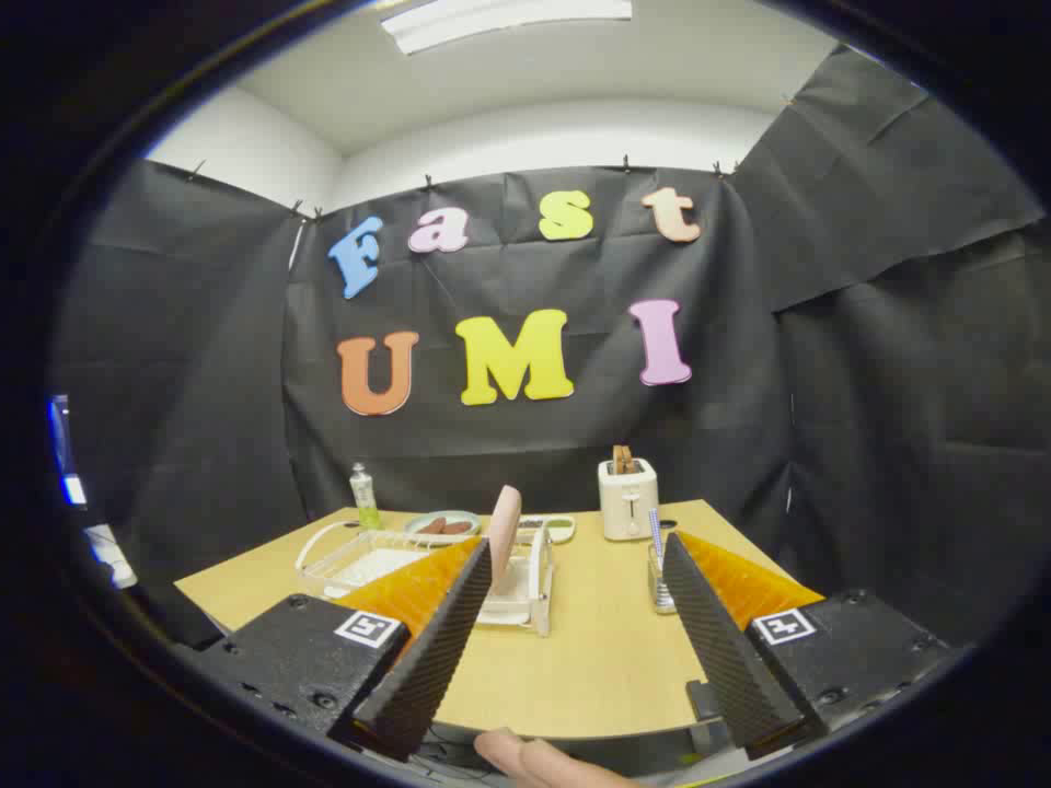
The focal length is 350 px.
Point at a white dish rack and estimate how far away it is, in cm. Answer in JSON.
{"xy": [381, 551], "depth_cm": 60.6}
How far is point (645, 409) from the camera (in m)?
1.06
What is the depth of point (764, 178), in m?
0.88
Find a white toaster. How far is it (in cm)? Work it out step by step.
Location: (625, 488)
Edge pixels: (600, 502), (657, 496)
Span in the image = sqrt((657 - 600)**2 + (502 - 496)**2) = 57 px
True span ~ 12.0 cm
Depth = focal length * true span / span in the image = 350 * 12.0 / 57 = 73.7 cm
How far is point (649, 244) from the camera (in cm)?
107.5
